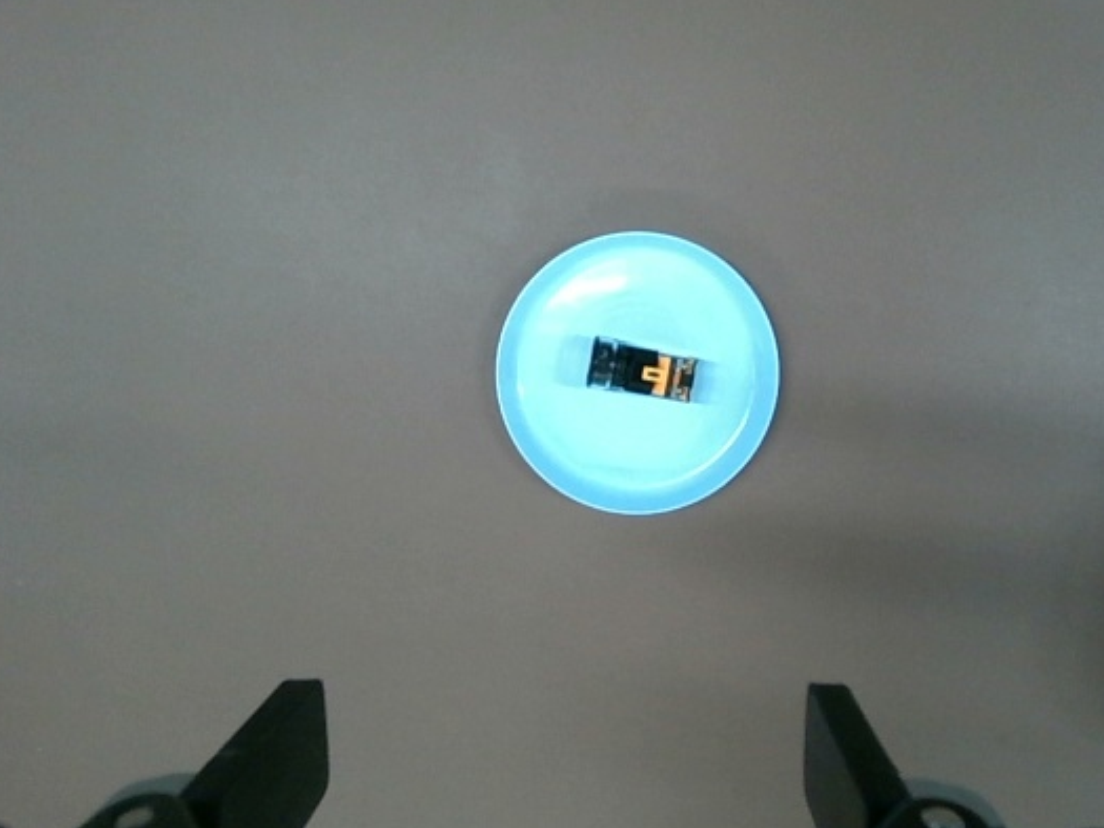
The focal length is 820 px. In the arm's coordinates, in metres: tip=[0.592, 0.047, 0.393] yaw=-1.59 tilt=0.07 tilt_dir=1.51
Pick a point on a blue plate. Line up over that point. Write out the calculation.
Blue plate: at (621, 452)
Going straight down, the gripper lands at: (642, 462)
Offset right in the picture: about -0.014 m
Offset up in the picture: about 0.007 m
Picture right, in the arm's axes = (cos(yaw), sin(yaw)) = (cos(-1.59), sin(-1.59)) = (-0.019, -1.000)
Picture up, in the arm's axes = (-sin(yaw), cos(yaw)) = (1.000, -0.019)
Move = offset right * picture right + offset up * picture up = -0.014 * (-0.019, -1.000) + 0.007 * (1.000, -0.019) = (0.007, 0.014) m
Target = tip + move = (0.592, 0.047) + (0.007, 0.014) = (0.599, 0.061) m
Length of the move = sqrt(0.007^2 + 0.014^2) = 0.016 m
Already lined up (within 0.02 m)? 0.016 < 0.02, so yes
